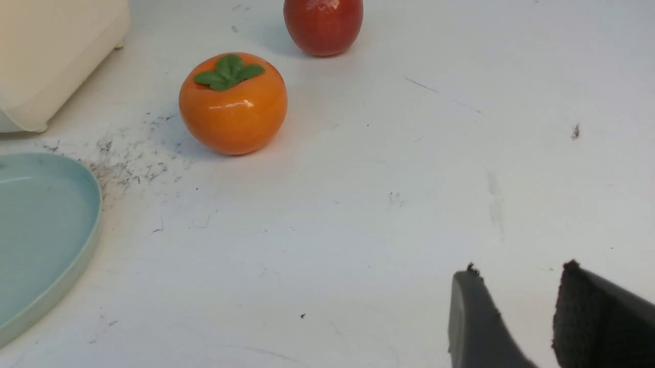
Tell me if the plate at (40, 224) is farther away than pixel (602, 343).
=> yes
